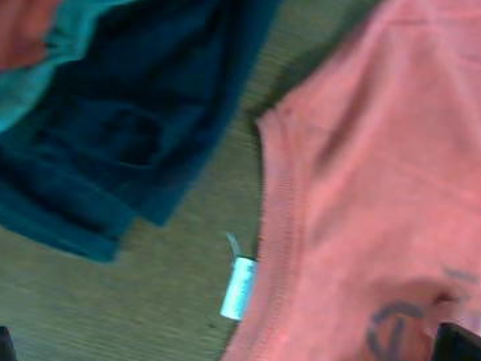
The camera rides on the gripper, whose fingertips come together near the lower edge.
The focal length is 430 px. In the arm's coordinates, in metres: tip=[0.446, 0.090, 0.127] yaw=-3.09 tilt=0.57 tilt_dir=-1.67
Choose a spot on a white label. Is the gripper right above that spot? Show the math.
White label: at (239, 290)
Where the gripper would land: (201, 287)
Gap right in the picture ≈ 0.020 m
Gap up in the picture ≈ -0.001 m
Picture right, in the arm's axes = (cos(yaw), sin(yaw)) = (cos(-3.09), sin(-3.09)) = (-0.999, -0.052)
Picture up, in the arm's axes = (-sin(yaw), cos(yaw)) = (0.052, -0.999)
Move = gap right · picture right + gap up · picture up = 0.020 · (-0.999, -0.052) + (-0.001) · (0.052, -0.999) = (-0.020, 0.000) m
New position = tip + move = (0.446, 0.090) + (-0.020, 0.000) = (0.426, 0.090) m
Length of the move = √((-0.020)² + 0.000²) = 0.02000 m
Lined up (within 0.02 m)? 0.02000 ≥ 0.02, so no
